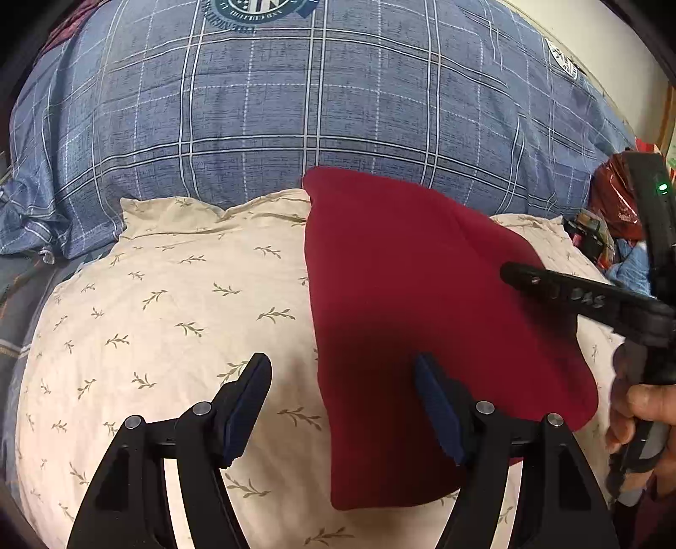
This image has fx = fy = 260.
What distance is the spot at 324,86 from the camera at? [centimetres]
24.1 cm.
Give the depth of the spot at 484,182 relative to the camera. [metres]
0.327 m.
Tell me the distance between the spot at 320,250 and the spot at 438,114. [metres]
0.271 m.
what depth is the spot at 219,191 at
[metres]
0.277 m.
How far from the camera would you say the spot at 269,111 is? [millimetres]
242 mm.
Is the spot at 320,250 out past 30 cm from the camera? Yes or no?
No.
